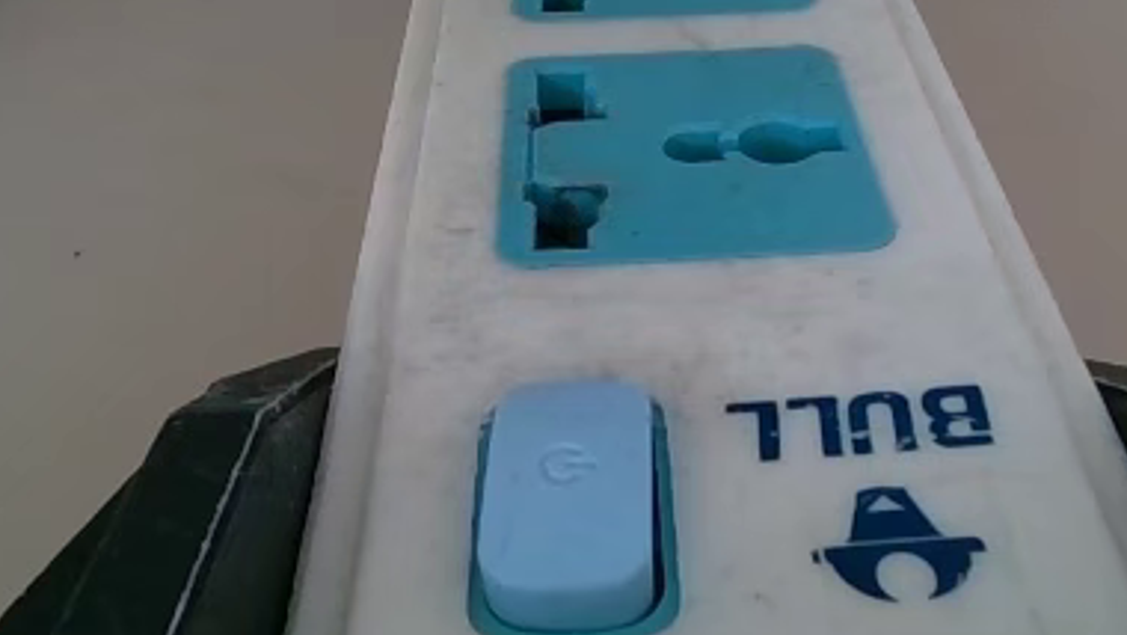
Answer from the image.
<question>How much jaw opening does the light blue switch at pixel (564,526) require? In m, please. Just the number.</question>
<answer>0.011</answer>
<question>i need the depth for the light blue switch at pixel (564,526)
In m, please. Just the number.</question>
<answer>0.071</answer>
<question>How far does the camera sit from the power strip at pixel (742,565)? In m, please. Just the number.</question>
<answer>0.073</answer>
